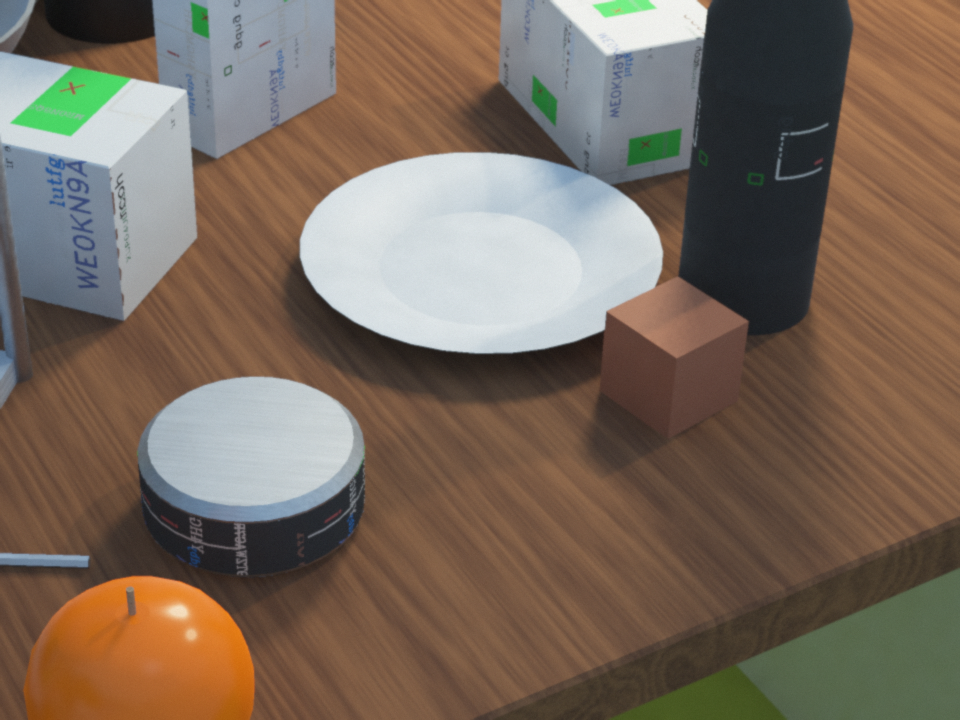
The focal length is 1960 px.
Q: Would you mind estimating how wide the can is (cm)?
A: 8.3cm
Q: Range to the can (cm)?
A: 71.8cm
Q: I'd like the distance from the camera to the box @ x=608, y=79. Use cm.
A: 91.7cm
